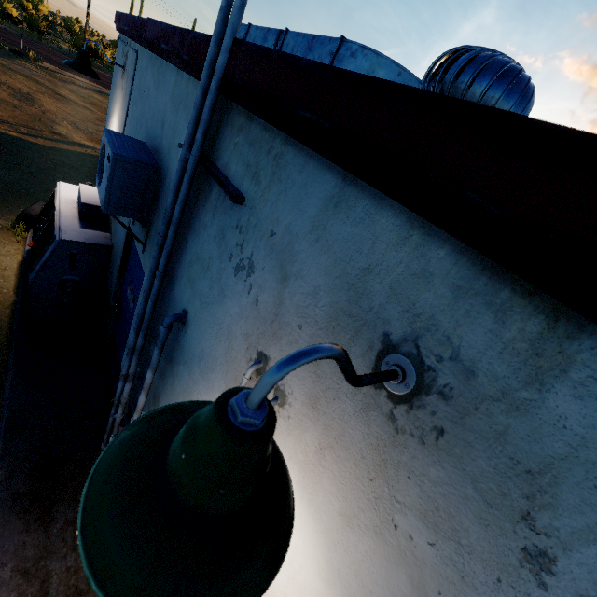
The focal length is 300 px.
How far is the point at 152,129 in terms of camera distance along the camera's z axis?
10.3 ft

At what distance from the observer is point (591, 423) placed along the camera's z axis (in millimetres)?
569

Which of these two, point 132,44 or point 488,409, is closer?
point 488,409

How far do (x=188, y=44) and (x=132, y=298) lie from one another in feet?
8.74

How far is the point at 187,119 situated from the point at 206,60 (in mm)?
662

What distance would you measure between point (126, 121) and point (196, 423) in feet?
16.8

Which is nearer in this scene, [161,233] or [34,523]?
[161,233]

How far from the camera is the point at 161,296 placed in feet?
8.49

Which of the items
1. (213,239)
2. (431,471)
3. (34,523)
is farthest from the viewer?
(34,523)

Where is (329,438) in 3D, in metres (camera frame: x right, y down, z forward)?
(0.11, 0.50, 1.06)

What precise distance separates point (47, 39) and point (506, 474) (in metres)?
42.1

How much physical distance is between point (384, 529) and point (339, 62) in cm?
315

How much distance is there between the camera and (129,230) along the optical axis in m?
2.92

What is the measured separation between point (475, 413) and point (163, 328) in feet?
6.42

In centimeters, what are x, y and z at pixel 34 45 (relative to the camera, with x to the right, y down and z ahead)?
(-2069, -1989, 2344)

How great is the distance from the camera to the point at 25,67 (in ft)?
56.2

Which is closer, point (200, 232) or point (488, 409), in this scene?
point (488, 409)

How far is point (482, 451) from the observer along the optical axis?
70 cm

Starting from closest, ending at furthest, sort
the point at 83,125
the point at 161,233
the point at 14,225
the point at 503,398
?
the point at 503,398 < the point at 161,233 < the point at 14,225 < the point at 83,125

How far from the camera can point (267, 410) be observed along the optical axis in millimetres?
549

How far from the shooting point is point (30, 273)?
4246mm

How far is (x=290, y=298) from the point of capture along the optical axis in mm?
1270

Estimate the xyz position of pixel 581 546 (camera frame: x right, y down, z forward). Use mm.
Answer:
(541, 474, 571)
